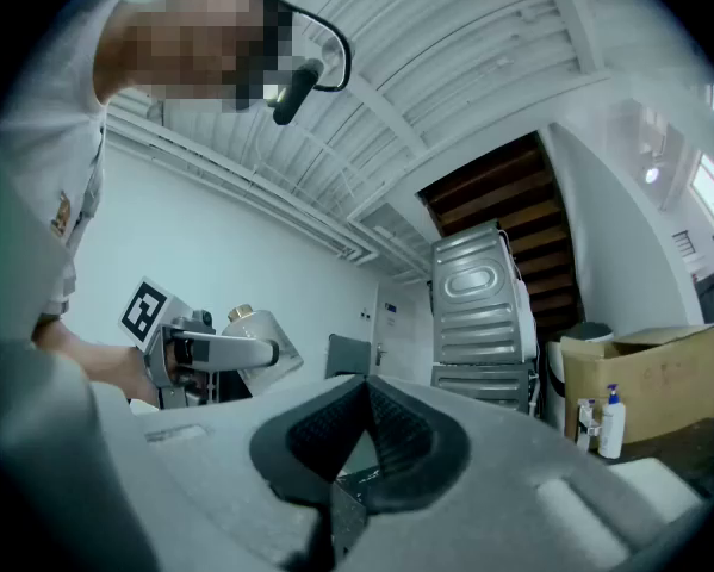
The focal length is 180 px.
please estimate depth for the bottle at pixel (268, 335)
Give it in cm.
I'd estimate 16.7 centimeters.
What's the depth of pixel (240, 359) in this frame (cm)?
It's roughly 13.4 centimeters from the lens.
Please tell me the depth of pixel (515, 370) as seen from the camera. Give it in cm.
59.8 centimeters, roughly.
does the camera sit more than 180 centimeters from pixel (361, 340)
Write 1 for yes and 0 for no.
1
